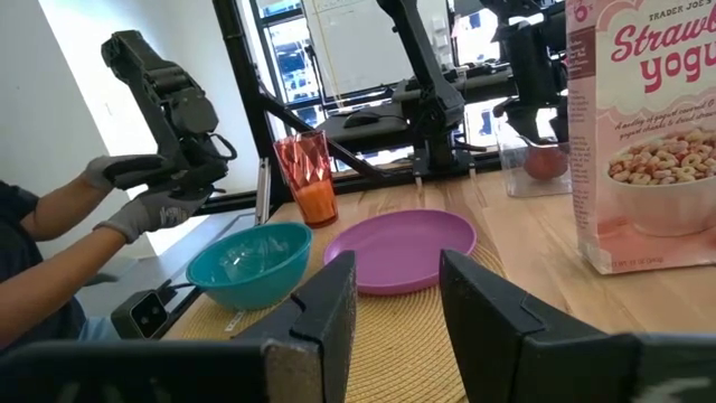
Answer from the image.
Question: Would the gripper have to move left or right to meet the cereal box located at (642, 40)?
Answer: right

Question: Looking at this frame, how far are the fingertips from the purple plate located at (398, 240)? Round it.
Answer: 0.41 meters

Question: what's the forward distance to the cereal box from the fingertips along the gripper's pointing direction
Round it.
Answer: 0.21 meters

